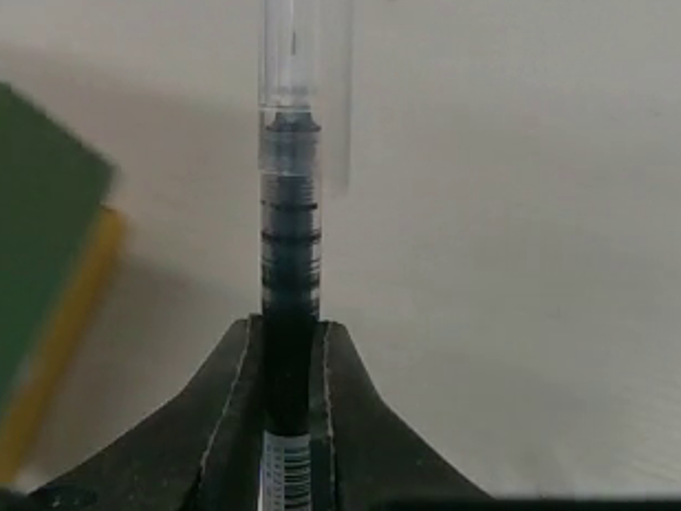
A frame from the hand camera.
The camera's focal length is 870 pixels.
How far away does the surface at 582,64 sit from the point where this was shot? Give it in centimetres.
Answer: 40.0 centimetres.
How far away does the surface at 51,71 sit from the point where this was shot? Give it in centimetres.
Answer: 53.4 centimetres.
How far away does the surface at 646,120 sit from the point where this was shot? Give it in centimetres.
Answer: 38.0 centimetres.
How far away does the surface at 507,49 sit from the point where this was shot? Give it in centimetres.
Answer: 41.7 centimetres.
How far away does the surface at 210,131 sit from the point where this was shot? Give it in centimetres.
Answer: 47.1 centimetres.
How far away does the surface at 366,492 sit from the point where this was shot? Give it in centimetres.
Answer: 7.8 centimetres.
